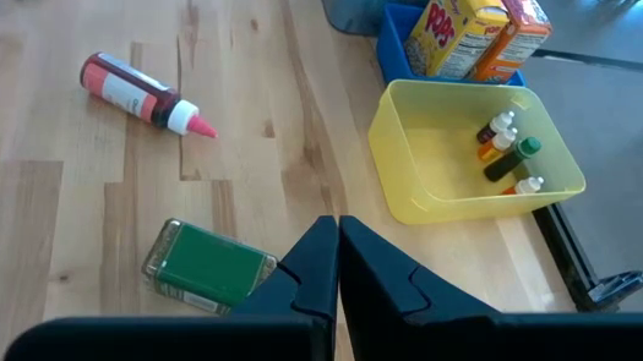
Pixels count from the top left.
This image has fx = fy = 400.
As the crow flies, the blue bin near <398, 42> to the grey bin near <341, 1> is 9.2 cm.
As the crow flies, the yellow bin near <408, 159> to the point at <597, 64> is 214.5 cm.
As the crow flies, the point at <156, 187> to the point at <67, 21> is 19.9 cm.
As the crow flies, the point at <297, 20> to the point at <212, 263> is 32.4 cm.
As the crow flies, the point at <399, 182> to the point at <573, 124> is 166.8 cm.
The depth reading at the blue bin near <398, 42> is 41.4 cm.
